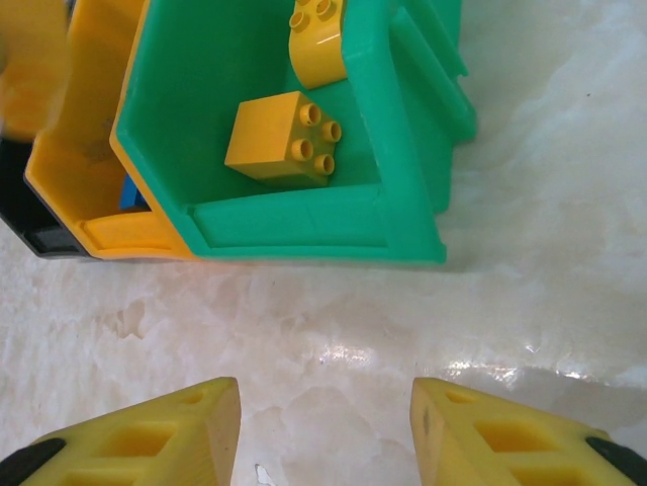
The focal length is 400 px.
Operator: Distance check: which is closer to the gripper's fingertips, the yellow-orange bin @ column 75, row 171 or the green container @ column 209, row 56?
Robot: the green container
Operator: To reach the yellow-orange bin @ column 75, row 171, which is stationary, would the yellow lego @ column 284, row 139 move closer to the camera or farther from the camera?
Robot: farther
Operator: If the robot picked up the yellow lego @ column 284, row 139, which horizontal direction would it need to carry it to reach the yellow-orange bin @ column 75, row 171?
Robot: left
Operator: If the green container @ column 209, row 56 were slid to the yellow lego @ column 284, row 139, which way would it move in the image, down or up?
Robot: down
